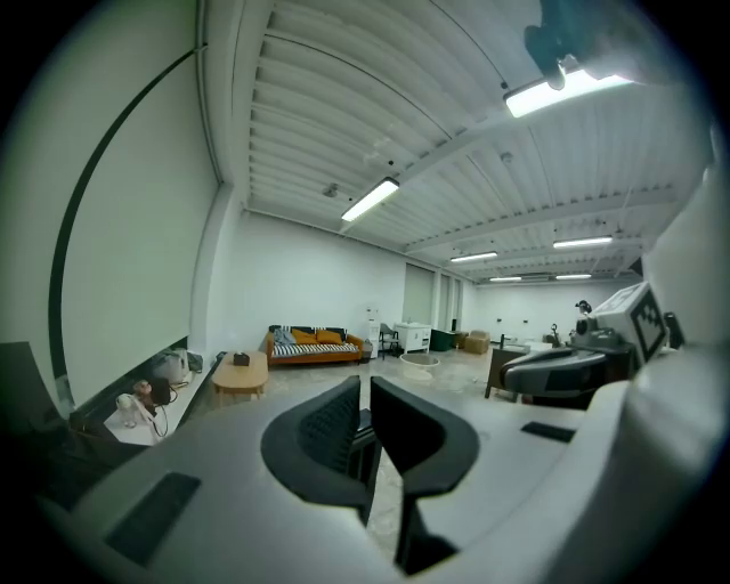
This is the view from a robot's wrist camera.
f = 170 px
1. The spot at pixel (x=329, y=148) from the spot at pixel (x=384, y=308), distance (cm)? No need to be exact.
About 371 cm, straight-line.
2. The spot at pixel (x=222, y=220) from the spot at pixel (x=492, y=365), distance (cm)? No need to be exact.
About 419 cm, straight-line.
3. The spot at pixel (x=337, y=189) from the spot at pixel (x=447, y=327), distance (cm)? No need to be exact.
About 547 cm, straight-line.
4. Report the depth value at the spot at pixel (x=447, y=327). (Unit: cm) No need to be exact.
It's about 568 cm away.
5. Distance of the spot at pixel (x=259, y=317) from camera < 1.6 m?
No
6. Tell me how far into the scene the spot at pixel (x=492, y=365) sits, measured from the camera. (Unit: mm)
Roughly 2043 mm.
